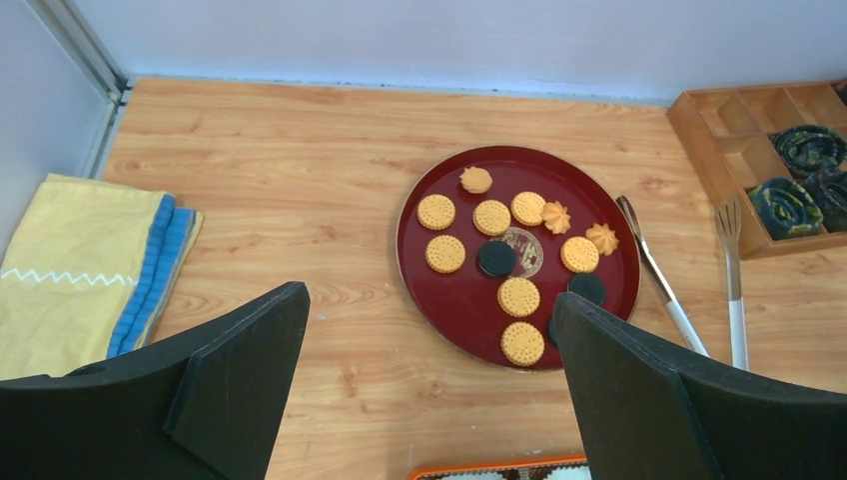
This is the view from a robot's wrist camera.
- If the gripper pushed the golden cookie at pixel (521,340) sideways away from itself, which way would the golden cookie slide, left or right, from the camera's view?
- right
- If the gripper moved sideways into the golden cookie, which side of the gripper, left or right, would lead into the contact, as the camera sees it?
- right
